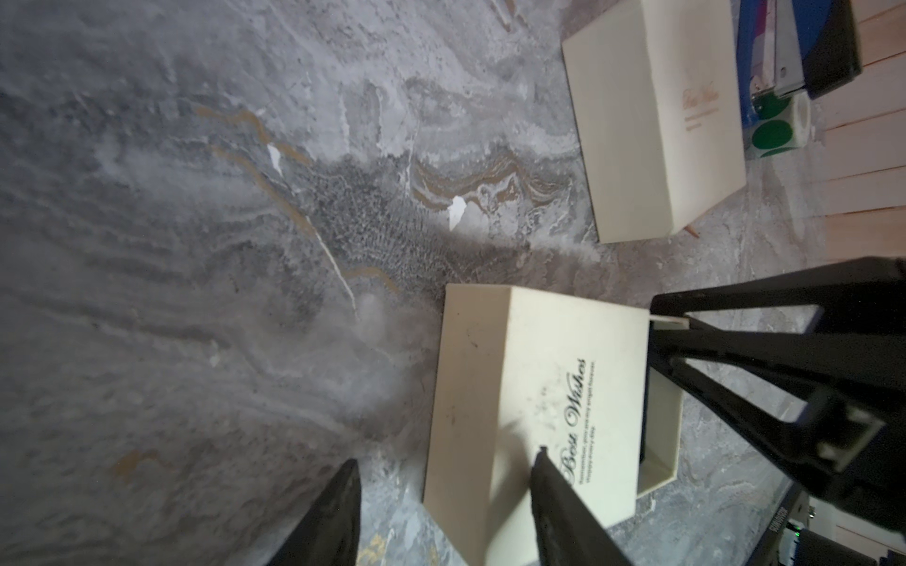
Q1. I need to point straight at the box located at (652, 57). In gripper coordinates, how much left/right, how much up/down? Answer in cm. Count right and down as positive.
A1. [+8.2, -10.8]

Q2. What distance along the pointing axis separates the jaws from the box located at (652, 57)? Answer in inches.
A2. 3.4

